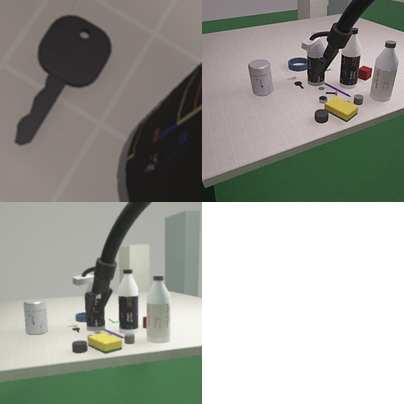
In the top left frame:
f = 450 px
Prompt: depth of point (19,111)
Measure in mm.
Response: About 168 millimetres.

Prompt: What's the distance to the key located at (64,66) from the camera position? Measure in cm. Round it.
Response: Somewhere near 17 centimetres.

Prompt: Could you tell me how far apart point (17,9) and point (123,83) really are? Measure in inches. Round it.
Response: My estimate is 2 inches.

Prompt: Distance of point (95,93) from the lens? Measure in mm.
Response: That's 174 millimetres.

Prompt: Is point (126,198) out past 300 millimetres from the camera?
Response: Nope.

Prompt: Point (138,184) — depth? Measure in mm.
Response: It's roughly 135 millimetres from the lens.

